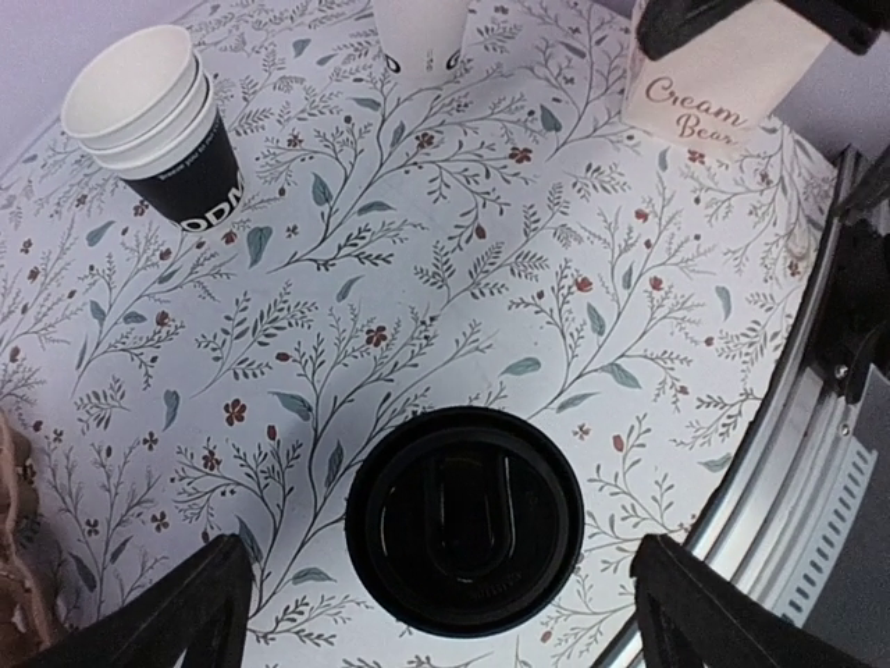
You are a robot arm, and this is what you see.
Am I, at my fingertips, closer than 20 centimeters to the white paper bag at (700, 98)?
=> No
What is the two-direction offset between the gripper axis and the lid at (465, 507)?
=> You'd move 0.8 centimeters to the right and 3.6 centimeters down.
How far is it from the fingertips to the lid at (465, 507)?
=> My estimate: 6.4 centimeters.
